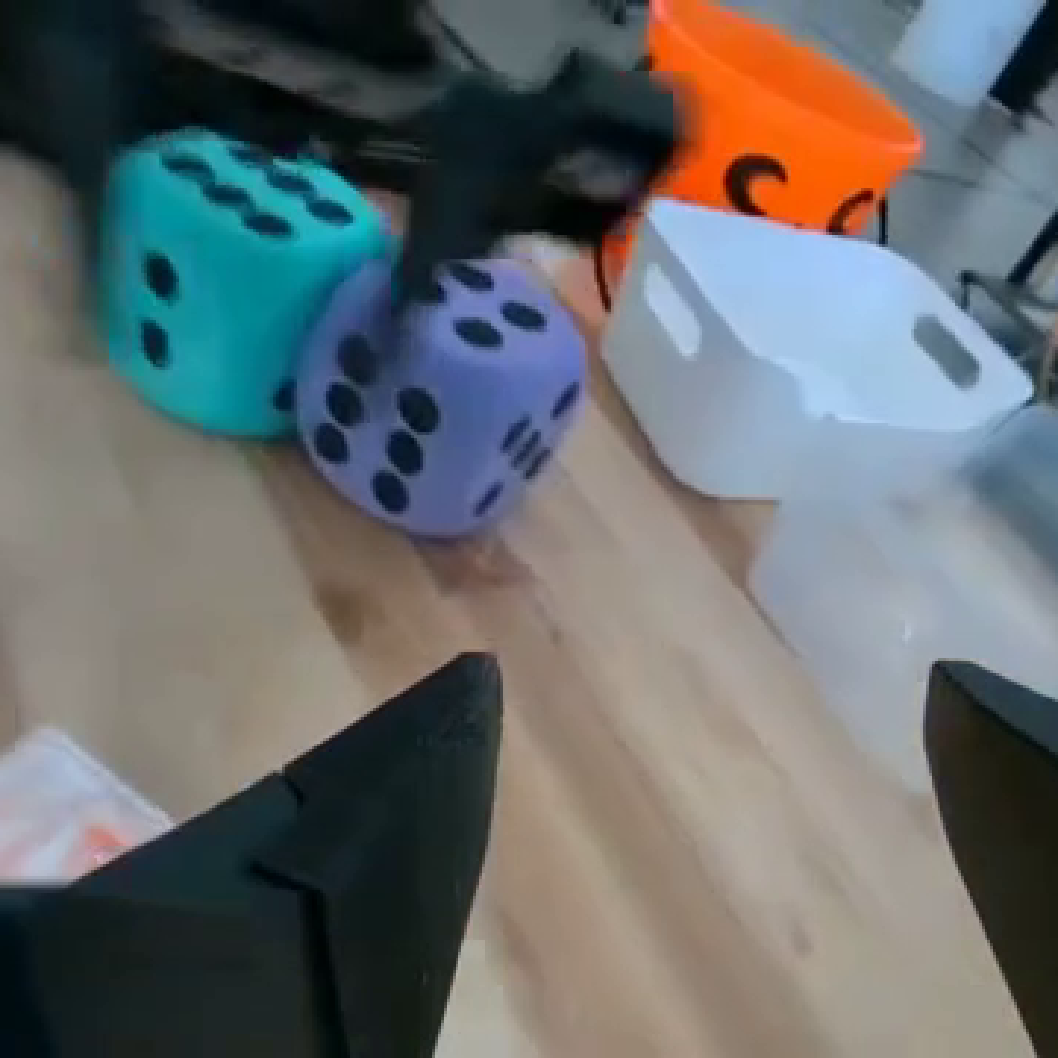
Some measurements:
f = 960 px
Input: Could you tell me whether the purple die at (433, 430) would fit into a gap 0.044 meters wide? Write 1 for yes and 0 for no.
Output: 0
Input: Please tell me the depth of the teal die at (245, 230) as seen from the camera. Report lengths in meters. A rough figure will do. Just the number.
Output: 0.30
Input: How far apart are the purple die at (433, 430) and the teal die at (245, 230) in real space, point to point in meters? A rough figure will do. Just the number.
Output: 0.09
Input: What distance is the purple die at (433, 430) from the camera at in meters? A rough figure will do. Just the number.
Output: 0.32
